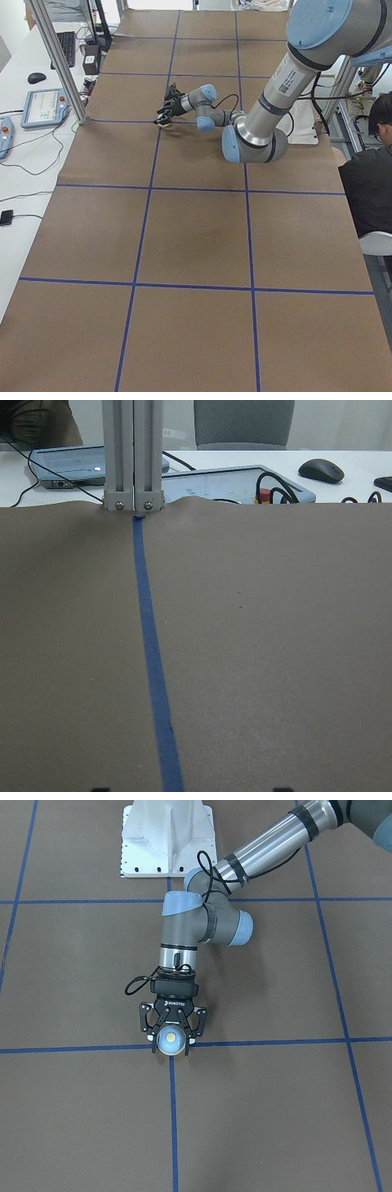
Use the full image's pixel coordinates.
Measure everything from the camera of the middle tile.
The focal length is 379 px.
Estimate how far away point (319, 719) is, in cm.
21.1
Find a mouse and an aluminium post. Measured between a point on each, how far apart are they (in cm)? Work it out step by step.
Mouse: pixel (320, 471), depth ~ 82.6 cm
Aluminium post: pixel (138, 452), depth ~ 40.3 cm
Offset across the image ~ 38.7 cm
Depth offset = 82.6 - 40.3 = 42.3 cm
Total distance = sqrt(offset across the image**2 + depth offset**2) = sqrt(38.7**2 + 42.3**2) = 57.3 cm
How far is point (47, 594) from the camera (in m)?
0.304
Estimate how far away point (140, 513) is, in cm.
43.1
